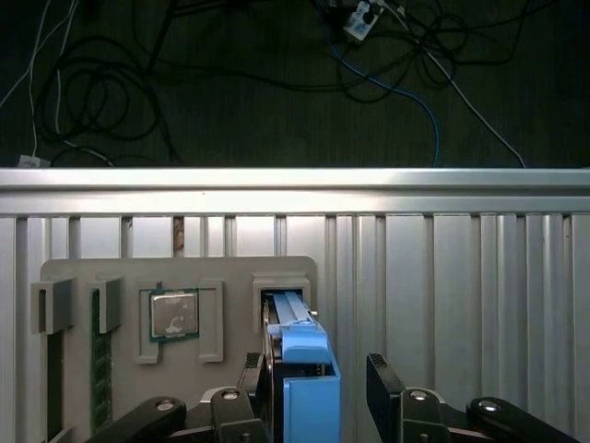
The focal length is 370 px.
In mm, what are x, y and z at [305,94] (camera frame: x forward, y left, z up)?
(1128, -33, 408)

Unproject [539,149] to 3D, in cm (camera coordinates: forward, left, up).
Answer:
(116.6, -79.0, 25.0)

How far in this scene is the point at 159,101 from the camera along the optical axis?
110.5cm

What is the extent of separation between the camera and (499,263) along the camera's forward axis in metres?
0.297

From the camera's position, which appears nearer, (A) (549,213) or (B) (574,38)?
(A) (549,213)

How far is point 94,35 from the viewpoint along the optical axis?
3.602 feet

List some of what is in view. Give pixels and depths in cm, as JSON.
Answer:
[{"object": "disk", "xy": [309, 370], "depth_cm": 13.5}]

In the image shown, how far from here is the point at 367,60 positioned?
3.732ft

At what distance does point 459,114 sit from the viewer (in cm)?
115.2

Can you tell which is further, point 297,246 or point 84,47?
point 84,47

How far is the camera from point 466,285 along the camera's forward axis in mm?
295

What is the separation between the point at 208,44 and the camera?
111.2 centimetres

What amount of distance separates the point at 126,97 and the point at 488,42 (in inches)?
45.19

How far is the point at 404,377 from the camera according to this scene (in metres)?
0.290

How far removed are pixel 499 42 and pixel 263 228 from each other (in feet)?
4.109

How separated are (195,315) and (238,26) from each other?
1093 millimetres

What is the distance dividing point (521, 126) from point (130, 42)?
125.5 cm
